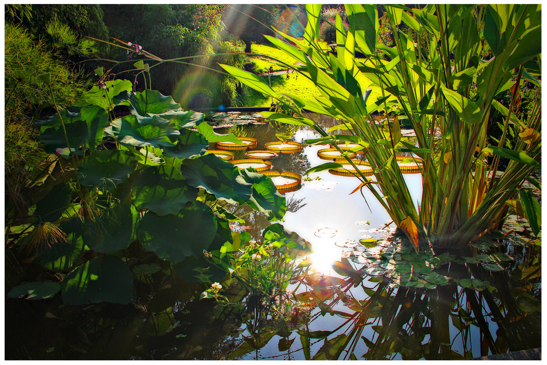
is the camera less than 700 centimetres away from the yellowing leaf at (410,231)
Yes
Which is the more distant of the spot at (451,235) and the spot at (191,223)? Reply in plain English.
The spot at (451,235) lies farther out.
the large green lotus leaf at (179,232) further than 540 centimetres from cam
No
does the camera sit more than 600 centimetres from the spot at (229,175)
No
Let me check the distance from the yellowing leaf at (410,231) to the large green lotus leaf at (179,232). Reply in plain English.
Straight line: 179 centimetres.
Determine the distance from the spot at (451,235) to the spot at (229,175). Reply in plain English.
Best guess: 192 centimetres.
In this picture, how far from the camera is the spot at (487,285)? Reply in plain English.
The depth is 285 centimetres.
